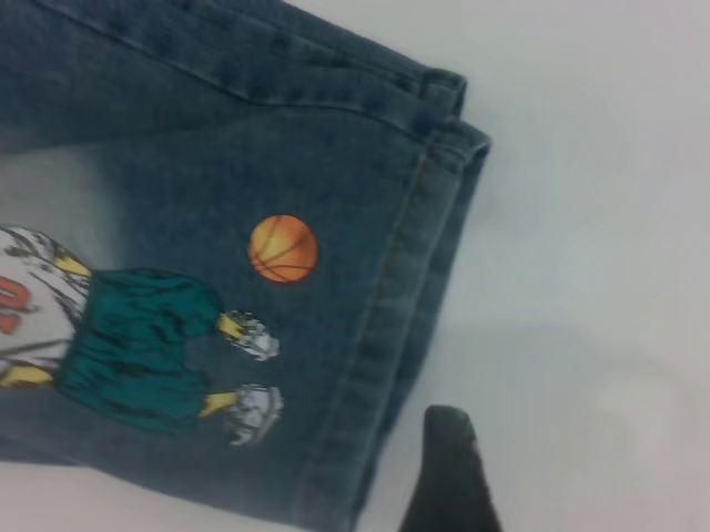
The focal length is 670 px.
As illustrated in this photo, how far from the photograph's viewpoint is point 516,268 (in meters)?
0.30

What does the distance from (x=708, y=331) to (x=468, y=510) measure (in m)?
0.26

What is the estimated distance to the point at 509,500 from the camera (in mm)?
287

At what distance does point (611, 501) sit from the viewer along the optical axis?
0.29 metres

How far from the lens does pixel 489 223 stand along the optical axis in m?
0.31

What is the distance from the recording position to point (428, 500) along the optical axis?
94 millimetres

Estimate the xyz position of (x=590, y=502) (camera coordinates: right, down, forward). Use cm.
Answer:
(10.2, 9.8, 28.9)

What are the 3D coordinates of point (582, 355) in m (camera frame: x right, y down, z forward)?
(0.103, 0.037, 0.300)

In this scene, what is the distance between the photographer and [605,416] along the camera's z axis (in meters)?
0.30

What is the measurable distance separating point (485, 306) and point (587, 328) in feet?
0.15

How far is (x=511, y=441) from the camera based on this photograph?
0.29m

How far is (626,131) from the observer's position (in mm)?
319

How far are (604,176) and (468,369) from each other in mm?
110

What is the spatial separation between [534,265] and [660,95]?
105 millimetres

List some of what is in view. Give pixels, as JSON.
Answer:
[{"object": "ball", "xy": [283, 248]}, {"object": "doubled hem", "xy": [411, 310]}]
